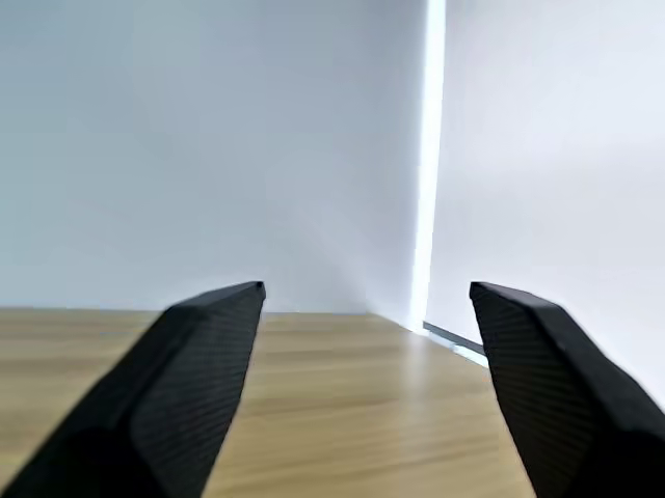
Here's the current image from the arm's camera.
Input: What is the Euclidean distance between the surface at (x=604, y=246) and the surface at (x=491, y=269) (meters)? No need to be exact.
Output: 0.20
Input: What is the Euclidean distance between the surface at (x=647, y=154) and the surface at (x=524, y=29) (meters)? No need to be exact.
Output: 0.34
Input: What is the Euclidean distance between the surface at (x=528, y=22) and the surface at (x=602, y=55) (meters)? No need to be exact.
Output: 0.17
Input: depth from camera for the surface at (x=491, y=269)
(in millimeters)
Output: 667
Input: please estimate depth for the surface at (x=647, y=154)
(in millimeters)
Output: 444
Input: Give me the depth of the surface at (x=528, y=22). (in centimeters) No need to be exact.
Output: 59
